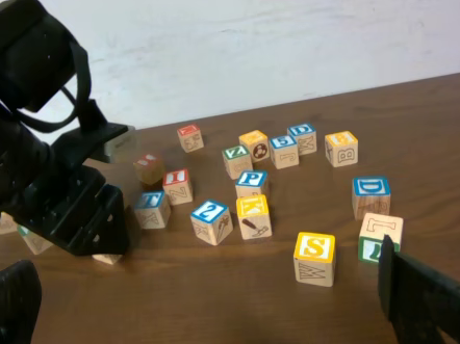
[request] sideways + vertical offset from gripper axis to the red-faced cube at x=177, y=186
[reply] 3.4 centimeters left, then 11.7 centimeters down
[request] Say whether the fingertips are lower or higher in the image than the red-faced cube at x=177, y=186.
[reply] lower
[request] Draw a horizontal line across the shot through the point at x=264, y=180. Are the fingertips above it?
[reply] no
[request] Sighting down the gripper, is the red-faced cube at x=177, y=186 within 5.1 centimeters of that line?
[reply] no
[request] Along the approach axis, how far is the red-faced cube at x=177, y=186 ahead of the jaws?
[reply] 28.2 centimeters
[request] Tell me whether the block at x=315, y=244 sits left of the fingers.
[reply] no
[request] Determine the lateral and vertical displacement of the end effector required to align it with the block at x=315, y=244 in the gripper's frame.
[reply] 8.9 centimeters right, then 10.0 centimeters down
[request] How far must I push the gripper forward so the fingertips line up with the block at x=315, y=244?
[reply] 15.1 centimeters
